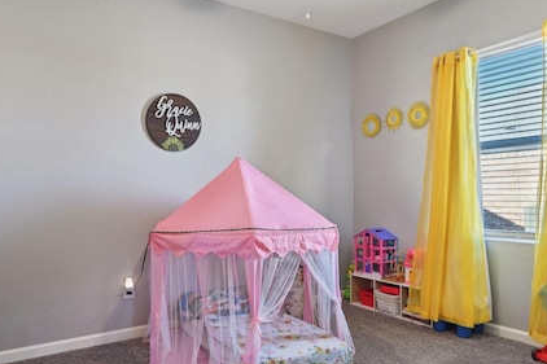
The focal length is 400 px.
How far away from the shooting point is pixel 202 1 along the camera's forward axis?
3739 millimetres

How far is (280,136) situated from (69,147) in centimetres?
207

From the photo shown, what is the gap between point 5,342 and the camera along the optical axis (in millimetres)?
2777

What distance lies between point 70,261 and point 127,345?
817 mm

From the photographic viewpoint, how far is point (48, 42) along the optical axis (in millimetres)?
3001

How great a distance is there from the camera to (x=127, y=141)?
3.33 metres

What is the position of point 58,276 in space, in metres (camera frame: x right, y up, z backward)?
(-1.65, -0.73, -3.00)

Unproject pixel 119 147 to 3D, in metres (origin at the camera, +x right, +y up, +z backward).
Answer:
(-1.29, 0.29, -3.29)

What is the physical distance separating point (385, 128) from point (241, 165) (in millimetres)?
2056

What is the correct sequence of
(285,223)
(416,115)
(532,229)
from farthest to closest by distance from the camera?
(416,115)
(532,229)
(285,223)

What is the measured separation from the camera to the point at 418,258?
371 cm

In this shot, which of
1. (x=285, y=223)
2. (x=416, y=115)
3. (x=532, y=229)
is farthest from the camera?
(x=416, y=115)

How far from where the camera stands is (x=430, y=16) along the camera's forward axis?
396 centimetres

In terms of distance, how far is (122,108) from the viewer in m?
3.31

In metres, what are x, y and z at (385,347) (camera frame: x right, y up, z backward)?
(0.88, -1.31, -3.14)

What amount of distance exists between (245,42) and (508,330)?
3525mm

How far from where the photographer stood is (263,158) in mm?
4140

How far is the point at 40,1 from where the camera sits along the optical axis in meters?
2.98

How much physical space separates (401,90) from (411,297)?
6.93 ft

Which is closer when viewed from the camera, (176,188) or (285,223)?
(285,223)

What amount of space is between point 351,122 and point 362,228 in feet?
4.19

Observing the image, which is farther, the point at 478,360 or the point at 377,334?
the point at 377,334

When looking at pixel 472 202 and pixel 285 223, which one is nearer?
pixel 285 223
